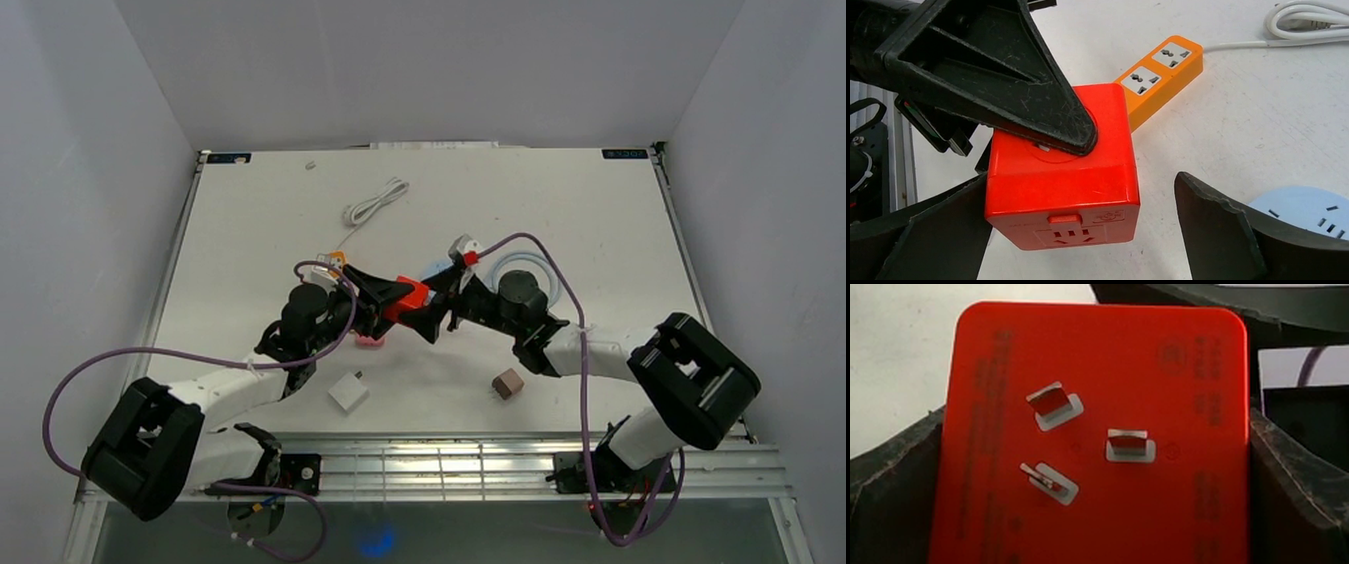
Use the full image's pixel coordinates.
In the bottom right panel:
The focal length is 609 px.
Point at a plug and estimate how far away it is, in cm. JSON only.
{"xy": [1164, 544], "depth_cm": 11.2}
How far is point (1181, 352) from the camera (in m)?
0.122
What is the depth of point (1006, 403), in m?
0.120
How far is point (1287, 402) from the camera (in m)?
0.238
